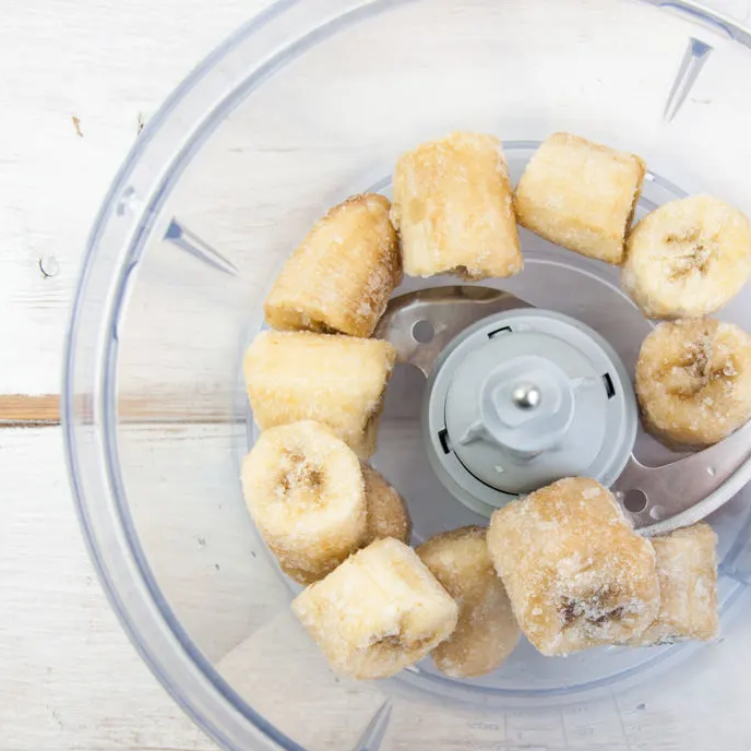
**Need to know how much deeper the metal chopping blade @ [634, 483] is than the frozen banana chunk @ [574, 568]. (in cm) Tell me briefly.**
Around 5.1 centimetres, I think.

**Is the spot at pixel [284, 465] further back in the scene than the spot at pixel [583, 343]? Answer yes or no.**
No

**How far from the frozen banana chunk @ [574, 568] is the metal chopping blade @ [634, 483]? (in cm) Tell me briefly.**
Around 5.6 centimetres, point to point.

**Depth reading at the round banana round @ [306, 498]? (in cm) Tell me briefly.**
Looks like 33.4 centimetres.

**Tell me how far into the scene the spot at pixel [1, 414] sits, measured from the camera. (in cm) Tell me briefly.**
38.8 centimetres, roughly.

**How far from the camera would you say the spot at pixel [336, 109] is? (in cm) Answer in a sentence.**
I'd estimate 37.3 centimetres.

